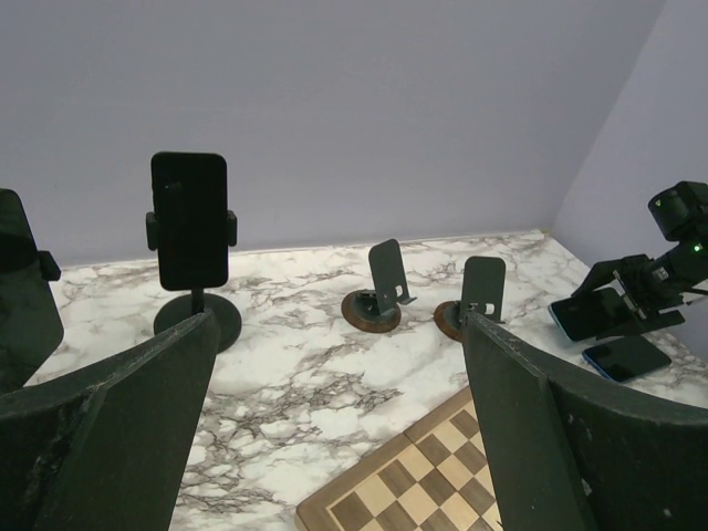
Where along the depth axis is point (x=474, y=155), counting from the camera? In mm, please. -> 818 millimeters
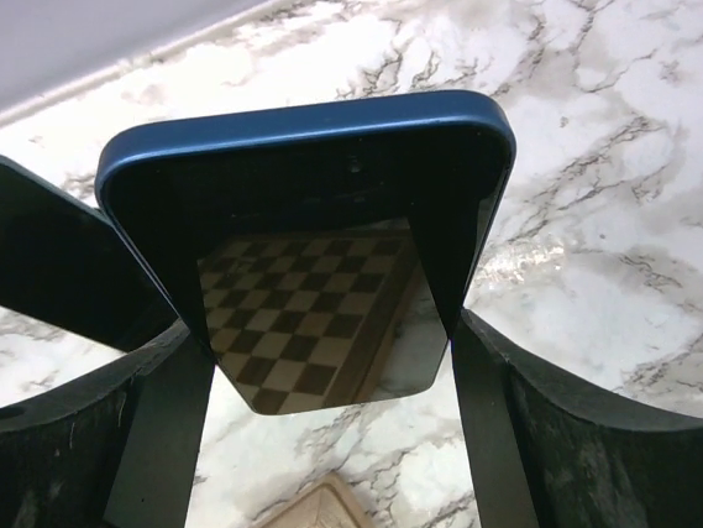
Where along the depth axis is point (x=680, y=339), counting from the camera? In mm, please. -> 316 millimeters
